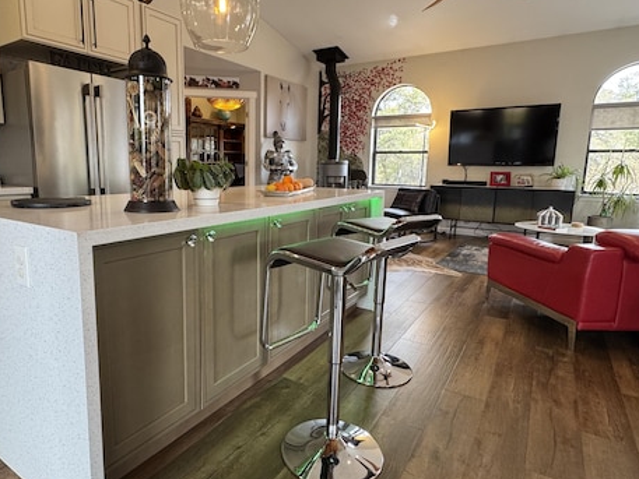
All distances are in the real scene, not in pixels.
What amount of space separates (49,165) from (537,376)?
11.2ft

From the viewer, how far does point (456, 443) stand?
1758 millimetres

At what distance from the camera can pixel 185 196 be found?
6.68 feet

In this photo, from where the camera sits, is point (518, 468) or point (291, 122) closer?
point (518, 468)

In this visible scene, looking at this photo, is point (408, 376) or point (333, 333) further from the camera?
point (408, 376)

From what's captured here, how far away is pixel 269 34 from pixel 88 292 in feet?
19.5

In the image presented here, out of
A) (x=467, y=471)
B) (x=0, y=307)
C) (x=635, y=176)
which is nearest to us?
(x=0, y=307)

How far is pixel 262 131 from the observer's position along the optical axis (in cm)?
607

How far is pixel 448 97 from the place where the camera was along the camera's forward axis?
6887 millimetres

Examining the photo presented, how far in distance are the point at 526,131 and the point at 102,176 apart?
5901mm

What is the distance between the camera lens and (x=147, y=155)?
53.9 inches

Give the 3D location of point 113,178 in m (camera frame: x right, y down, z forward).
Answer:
(-1.70, -0.51, 3.16)

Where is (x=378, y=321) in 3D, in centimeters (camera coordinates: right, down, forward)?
(31, 46, 232)

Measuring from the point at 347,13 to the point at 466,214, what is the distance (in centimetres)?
350

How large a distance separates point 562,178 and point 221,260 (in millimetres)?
5915

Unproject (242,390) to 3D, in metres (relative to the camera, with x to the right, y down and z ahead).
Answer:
(-0.39, 0.75, 2.00)

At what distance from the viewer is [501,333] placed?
9.69ft

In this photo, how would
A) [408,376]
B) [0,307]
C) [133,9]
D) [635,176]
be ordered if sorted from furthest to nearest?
1. [635,176]
2. [133,9]
3. [408,376]
4. [0,307]

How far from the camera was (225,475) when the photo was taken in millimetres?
1466

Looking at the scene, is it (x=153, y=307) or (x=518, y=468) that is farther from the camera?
(x=518, y=468)

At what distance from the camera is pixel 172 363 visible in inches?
57.5

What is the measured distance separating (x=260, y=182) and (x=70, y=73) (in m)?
3.68

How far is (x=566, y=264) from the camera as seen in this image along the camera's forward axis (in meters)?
2.69
